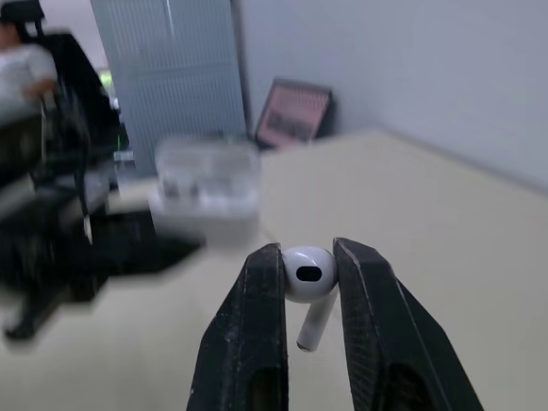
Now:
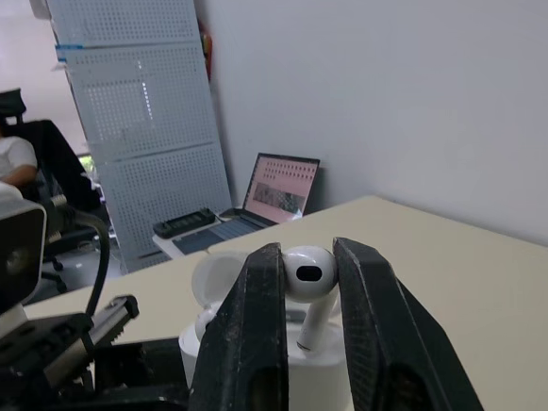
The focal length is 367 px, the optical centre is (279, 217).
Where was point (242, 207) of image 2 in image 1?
[255, 132]
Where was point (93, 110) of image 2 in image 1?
[111, 22]
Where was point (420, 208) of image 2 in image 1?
[422, 144]
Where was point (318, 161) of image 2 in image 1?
[330, 91]
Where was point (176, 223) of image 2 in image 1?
hidden
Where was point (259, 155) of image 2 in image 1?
[275, 80]
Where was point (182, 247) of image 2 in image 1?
hidden
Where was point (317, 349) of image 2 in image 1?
moved
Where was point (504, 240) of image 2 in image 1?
[493, 180]
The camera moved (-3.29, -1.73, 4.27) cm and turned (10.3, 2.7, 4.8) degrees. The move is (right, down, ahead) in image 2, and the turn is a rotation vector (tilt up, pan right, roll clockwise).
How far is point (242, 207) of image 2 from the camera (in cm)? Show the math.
In image 1: (255, 132)
Lens distortion: small
Without the rotation = (255, 132) rotated by (-10.3, -2.7, -4.8) degrees = (234, 202)
Disparity in x = 234 − 242 = -8 px, too small to triangulate
Depth ≈ 123.7 cm
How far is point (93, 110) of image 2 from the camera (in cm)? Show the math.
In image 1: (111, 22)
Lens distortion: small
Without the rotation = (111, 22) rotated by (-10.3, -2.7, -4.8) degrees = (90, 111)
Disparity in x = 90 − 93 = -3 px, too small to triangulate
Depth ≈ 127.3 cm
